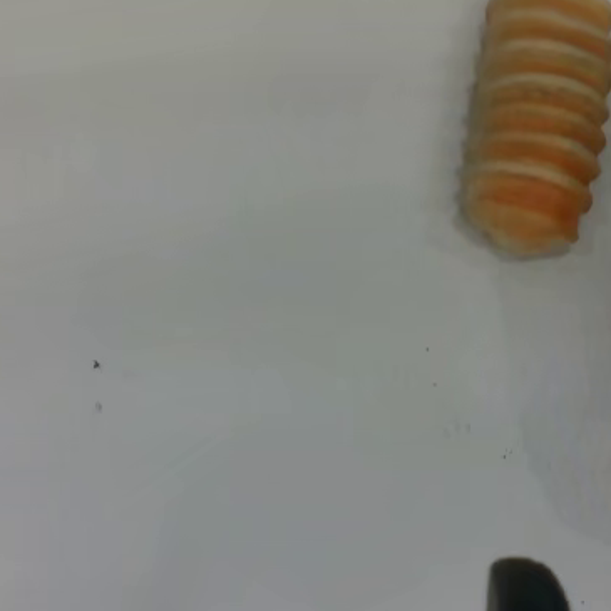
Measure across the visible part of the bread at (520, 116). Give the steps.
True size ≈ 6.4 cm
Edge pixels: (469, 110), (605, 127)
Apparent size = √((605 − 469)² + (127 − 110)²) = 137 px
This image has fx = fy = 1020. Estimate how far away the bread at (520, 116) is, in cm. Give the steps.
Depth = focal length × true size ÷ apparent size = 1020 × 6.4 ÷ 137 = 47.6 cm
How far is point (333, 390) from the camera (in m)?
0.471
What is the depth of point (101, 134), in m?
0.507
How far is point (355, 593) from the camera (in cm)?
44.4
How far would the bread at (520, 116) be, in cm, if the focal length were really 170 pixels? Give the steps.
Depth = focal length × true size ÷ apparent size = 170 × 6.4 ÷ 137 = 7.9 cm
